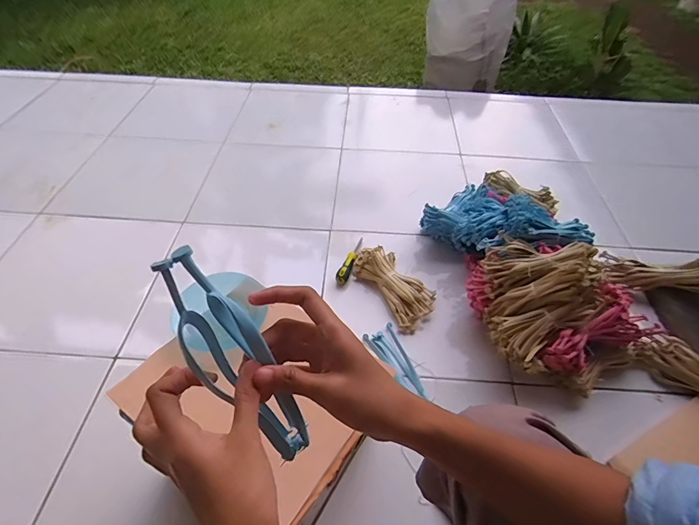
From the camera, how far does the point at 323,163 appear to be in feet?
4.49

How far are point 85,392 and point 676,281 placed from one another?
4.062 ft

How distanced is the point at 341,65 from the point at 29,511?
219.8 centimetres

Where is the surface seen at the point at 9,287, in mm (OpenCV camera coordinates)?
(-861, 64, 979)

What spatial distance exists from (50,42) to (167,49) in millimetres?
609

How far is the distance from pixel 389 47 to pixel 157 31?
53.39 inches

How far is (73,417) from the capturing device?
75.1 centimetres

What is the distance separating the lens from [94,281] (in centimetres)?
108.4

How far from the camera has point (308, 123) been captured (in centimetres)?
148.9

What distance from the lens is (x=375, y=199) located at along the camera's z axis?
1436mm

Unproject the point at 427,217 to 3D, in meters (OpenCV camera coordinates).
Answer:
(0.184, -0.106, 0.908)

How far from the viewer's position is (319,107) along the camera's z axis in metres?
1.47

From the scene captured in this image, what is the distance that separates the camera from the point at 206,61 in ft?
6.85

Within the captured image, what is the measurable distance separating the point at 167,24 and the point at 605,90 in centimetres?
253.1

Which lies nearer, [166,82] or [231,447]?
[231,447]

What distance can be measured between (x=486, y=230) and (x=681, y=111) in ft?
3.75

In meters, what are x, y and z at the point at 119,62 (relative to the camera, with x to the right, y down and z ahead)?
(-1.192, -1.037, 2.008)

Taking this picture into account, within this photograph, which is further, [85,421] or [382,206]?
[382,206]

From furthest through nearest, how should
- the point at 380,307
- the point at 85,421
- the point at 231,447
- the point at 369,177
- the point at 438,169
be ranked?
the point at 369,177, the point at 438,169, the point at 380,307, the point at 85,421, the point at 231,447

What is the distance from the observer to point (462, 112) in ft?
5.45

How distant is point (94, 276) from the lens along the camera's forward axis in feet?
3.55

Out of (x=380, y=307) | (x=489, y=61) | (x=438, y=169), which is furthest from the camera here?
(x=489, y=61)

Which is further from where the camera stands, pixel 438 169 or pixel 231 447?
pixel 438 169
